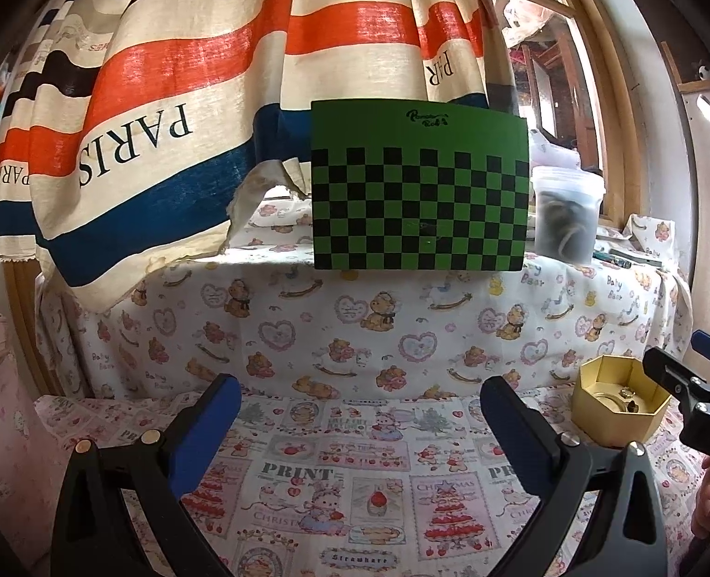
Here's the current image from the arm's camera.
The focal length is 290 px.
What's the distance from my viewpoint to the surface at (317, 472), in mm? Maybe 179 millimetres.
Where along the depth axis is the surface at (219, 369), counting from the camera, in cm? 27.4 centimetres from the camera.
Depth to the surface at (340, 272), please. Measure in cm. 24.0 centimetres from the camera.
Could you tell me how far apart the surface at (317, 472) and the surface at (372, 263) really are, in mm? About 166 millimetres, straight-line.
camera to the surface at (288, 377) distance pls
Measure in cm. Its depth is about 27.1 centimetres.
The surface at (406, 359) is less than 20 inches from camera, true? Yes.
